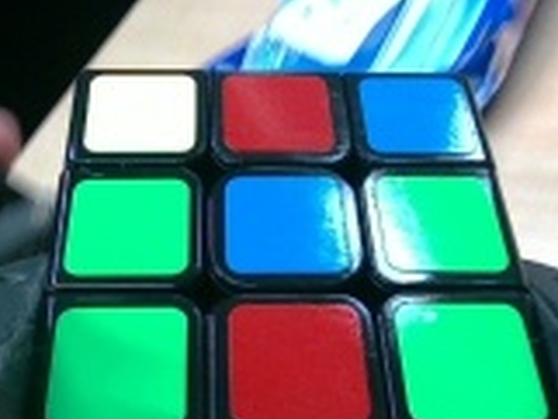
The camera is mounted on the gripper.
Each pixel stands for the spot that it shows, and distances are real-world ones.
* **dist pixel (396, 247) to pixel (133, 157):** 36 mm
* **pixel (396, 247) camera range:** 94 mm
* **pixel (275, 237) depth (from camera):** 93 mm
